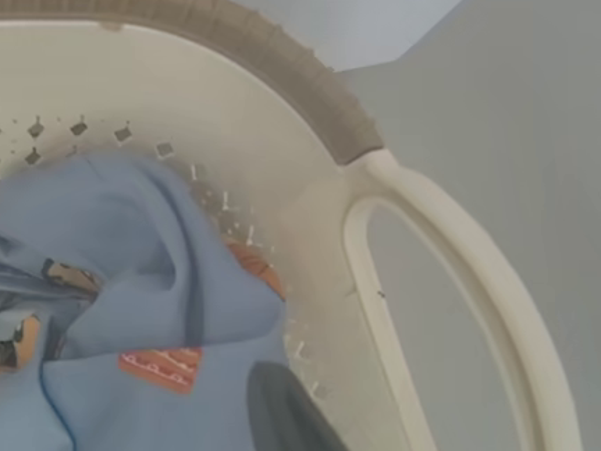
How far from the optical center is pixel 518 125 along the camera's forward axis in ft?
1.218

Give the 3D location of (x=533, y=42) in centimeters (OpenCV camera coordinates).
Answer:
(11.7, -9.4, 39.4)

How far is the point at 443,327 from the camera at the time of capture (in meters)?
0.323

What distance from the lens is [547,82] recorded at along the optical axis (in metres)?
0.388

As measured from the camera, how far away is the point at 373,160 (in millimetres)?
163

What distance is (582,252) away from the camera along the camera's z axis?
36.0 centimetres

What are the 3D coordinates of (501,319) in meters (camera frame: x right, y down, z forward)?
(0.038, 0.019, 0.146)

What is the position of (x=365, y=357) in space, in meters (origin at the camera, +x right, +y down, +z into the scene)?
(0.016, 0.034, 0.183)

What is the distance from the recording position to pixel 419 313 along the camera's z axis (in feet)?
1.051

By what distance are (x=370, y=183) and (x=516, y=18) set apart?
270mm

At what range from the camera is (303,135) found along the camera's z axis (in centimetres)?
17.8

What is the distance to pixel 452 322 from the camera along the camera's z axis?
329 mm

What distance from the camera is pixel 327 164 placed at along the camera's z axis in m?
0.174
